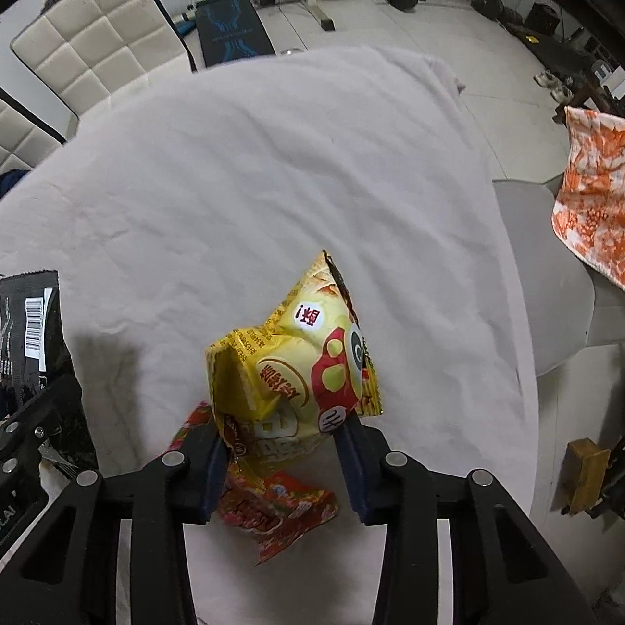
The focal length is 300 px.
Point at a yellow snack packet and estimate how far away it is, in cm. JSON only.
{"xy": [286, 381], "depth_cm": 8.6}
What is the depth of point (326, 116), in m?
0.172
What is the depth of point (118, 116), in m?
0.195
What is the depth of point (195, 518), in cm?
6.2
